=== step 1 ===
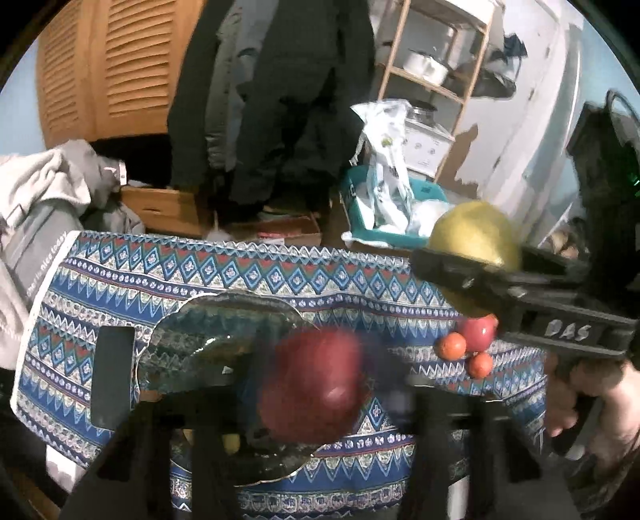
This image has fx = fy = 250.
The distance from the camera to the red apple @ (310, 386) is 9 centimeters.
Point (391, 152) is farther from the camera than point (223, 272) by 13 centimeters.
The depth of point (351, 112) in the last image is 48 centimeters.
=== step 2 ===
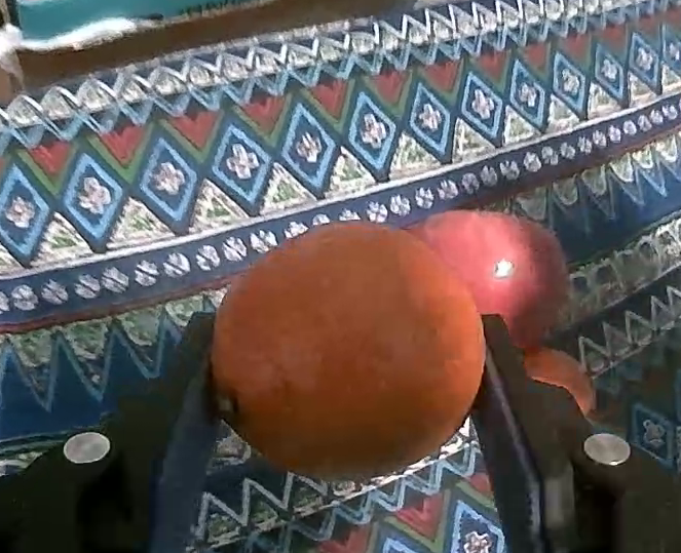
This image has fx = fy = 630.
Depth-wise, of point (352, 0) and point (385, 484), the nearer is point (385, 484).
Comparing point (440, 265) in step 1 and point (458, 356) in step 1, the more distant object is point (458, 356) in step 1.
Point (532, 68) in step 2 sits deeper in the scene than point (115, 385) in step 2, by 11 centimeters.
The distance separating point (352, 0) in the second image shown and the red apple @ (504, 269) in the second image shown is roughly 32 centimeters.
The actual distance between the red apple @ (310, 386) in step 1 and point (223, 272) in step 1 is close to 32 centimeters.
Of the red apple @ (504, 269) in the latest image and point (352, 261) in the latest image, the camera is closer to point (352, 261) in the latest image.
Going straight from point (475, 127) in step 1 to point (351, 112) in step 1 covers 142 centimeters.
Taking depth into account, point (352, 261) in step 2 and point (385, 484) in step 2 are 19 centimeters apart.
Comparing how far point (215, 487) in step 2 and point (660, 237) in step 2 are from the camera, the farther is point (660, 237) in step 2.
